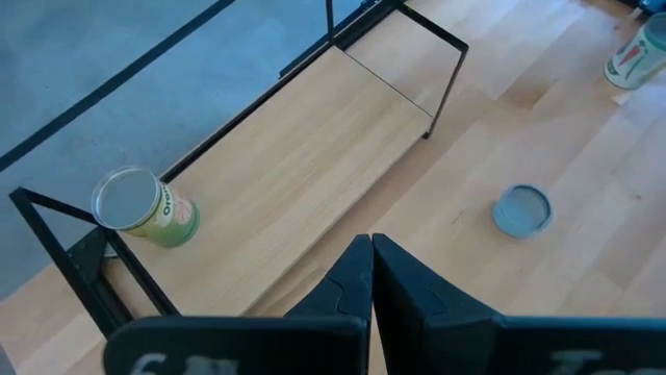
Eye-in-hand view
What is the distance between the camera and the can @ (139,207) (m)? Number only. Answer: 0.34
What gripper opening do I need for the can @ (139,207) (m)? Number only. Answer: 0.06
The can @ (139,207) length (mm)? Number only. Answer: 115
